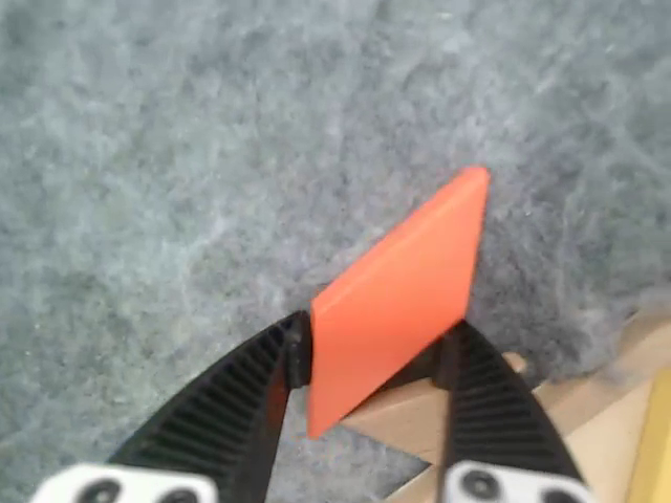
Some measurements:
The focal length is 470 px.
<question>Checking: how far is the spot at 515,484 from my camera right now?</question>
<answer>The depth is 7.4 cm.</answer>
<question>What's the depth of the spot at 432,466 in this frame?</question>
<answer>It's 13.5 cm away.</answer>
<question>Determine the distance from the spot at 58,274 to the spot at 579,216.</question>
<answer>12.6 cm or so.</answer>
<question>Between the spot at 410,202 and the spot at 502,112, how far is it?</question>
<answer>Close to 2.8 cm.</answer>
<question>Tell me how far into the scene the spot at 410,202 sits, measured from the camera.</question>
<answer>I'd say 11.2 cm.</answer>
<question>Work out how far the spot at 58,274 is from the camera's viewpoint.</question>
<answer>Depth: 11.7 cm.</answer>
